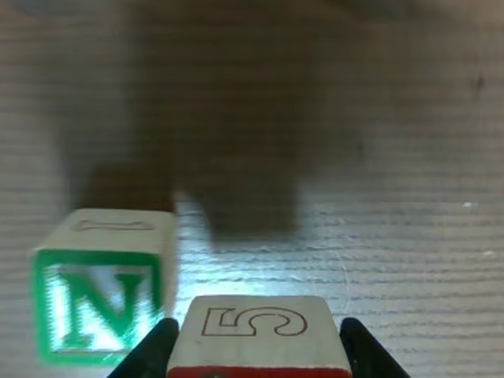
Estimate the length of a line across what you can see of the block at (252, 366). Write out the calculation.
Actual size ≈ 2.9 cm
Edges: (167, 366), (348, 366)
Apparent size = 348 - 167 = 181 px
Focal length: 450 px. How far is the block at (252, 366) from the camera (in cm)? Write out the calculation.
Distance from the camera = focal length * actual size / apparent size = 450 * 2.9 / 181 = 7.2 cm
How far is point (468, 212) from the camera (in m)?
0.136
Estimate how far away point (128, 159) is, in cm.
12.6
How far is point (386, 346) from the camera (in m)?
0.145
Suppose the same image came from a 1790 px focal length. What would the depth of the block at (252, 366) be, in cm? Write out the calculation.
Distance from the camera = focal length * actual size / apparent size = 1790 * 2.9 / 181 = 28.7 cm
